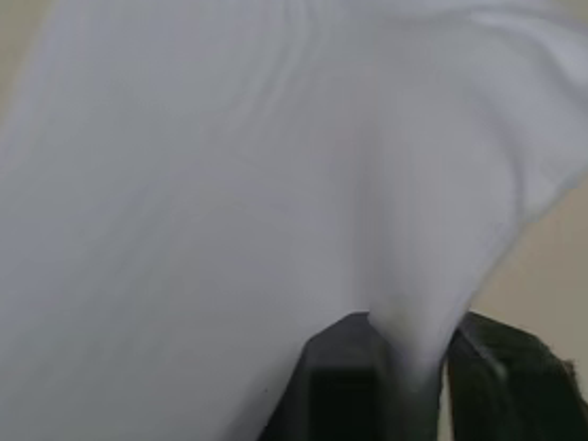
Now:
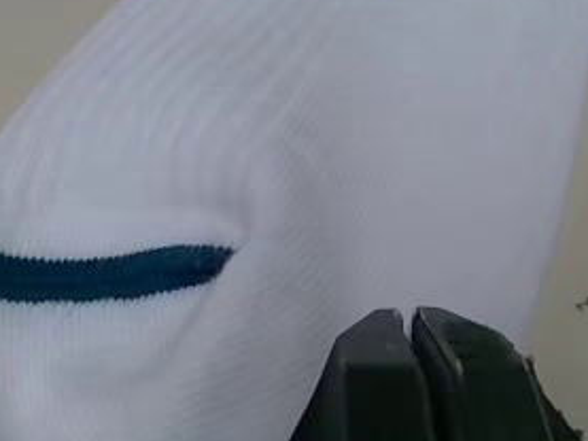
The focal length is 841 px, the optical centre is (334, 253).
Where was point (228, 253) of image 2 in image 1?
out of view
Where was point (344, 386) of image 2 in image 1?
on the gripper
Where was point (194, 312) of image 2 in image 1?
out of view
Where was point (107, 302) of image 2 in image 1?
out of view
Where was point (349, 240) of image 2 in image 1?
out of view
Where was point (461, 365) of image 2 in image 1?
on the gripper
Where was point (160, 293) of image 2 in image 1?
out of view
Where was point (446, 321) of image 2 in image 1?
on the gripper
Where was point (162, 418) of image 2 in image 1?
out of view
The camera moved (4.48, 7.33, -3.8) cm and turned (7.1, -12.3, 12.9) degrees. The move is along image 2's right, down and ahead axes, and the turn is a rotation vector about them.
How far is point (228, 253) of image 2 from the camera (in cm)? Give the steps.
In image 1: out of view, so can't triangulate
Estimated depth: about 10.4 cm
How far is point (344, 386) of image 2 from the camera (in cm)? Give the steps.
In image 1: it moves with the camera, so can't triangulate
Estimated depth: about 7.3 cm
